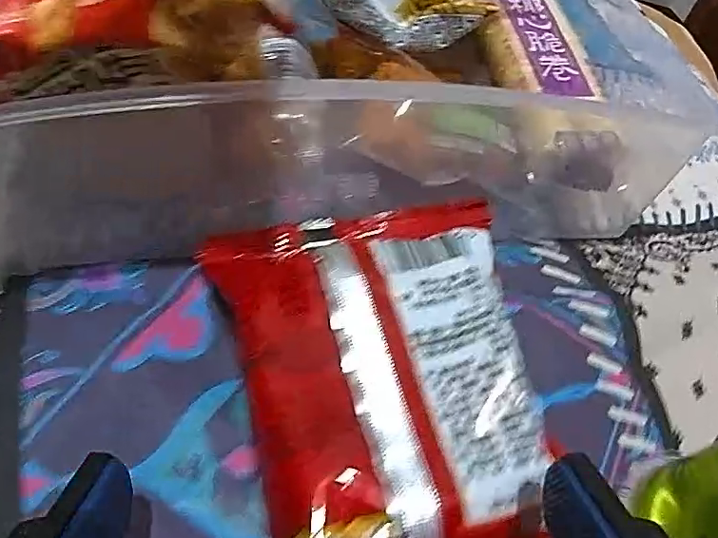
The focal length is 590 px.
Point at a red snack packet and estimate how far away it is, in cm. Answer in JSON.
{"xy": [398, 424], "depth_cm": 13.2}
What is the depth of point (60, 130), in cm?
12.4
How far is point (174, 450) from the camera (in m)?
0.15
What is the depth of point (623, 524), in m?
0.08
